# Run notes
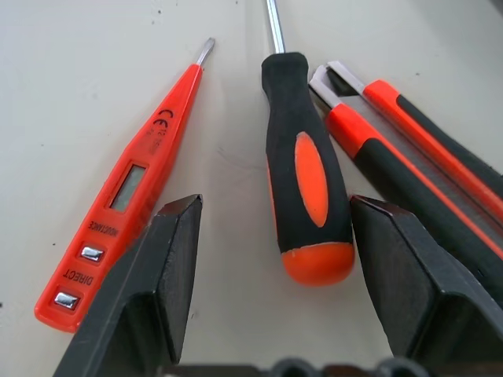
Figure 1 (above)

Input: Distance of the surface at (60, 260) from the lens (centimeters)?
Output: approximately 10.2 centimeters
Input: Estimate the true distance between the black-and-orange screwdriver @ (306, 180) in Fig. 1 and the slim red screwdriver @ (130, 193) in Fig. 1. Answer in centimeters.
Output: approximately 6.0 centimeters
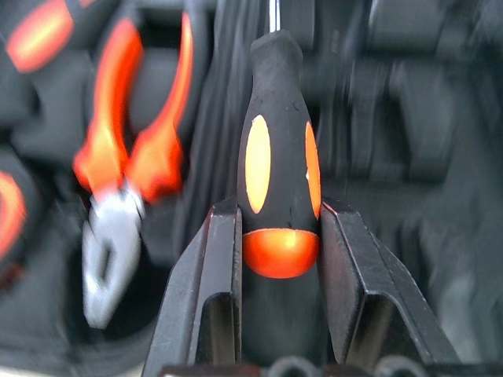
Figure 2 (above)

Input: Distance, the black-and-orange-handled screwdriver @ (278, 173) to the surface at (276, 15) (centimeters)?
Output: approximately 11.2 centimeters
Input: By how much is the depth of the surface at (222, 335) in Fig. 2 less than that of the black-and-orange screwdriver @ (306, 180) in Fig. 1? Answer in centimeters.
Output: 3.3 centimeters
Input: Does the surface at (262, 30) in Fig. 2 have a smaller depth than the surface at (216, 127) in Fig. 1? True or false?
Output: false
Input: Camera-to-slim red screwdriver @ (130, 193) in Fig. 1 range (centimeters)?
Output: approximately 10.6 centimeters
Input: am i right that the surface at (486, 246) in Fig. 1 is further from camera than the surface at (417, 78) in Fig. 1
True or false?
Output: false
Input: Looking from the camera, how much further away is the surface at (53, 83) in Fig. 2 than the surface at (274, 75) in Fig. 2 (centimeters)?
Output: approximately 4.1 centimeters
